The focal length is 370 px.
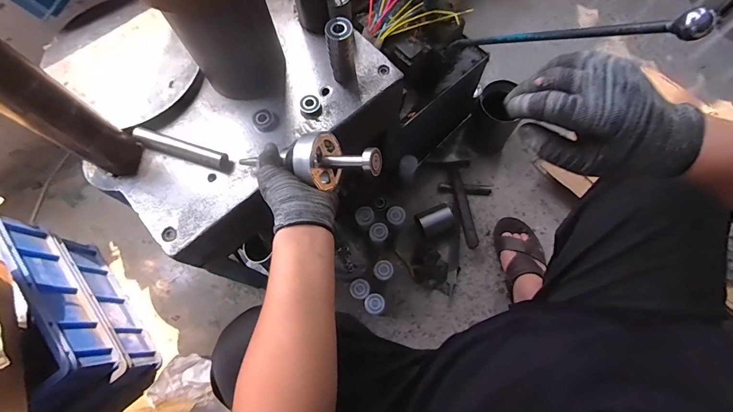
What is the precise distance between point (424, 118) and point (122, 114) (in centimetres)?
70.4

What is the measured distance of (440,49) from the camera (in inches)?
28.85

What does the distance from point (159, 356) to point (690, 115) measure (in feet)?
3.475

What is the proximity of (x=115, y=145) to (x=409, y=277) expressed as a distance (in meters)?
0.680

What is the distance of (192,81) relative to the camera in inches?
23.27

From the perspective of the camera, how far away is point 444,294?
91.3 cm

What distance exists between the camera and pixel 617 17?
119.3 cm

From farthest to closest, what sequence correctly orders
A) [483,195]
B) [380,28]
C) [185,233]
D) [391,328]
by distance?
[483,195]
[391,328]
[380,28]
[185,233]

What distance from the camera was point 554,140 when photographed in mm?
331

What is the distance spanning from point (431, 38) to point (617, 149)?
0.518 meters

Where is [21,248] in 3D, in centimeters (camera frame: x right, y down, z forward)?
(-69.5, 8.6, 73.5)

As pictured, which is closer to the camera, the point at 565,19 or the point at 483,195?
the point at 483,195

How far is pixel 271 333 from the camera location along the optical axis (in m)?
0.380

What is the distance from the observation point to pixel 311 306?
39.5cm

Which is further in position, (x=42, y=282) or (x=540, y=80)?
(x=42, y=282)

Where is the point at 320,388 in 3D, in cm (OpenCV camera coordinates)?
(-4.8, 19.2, 38.4)

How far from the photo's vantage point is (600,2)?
3.943 ft

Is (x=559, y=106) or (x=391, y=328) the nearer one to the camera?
(x=559, y=106)

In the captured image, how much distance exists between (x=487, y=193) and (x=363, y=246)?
0.368 m

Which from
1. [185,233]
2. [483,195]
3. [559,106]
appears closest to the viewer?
[559,106]

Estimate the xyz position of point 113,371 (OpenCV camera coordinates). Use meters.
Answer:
(-0.512, 0.336, 0.740)

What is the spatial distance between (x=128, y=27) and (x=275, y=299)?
55.3cm

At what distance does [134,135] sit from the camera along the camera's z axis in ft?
1.820
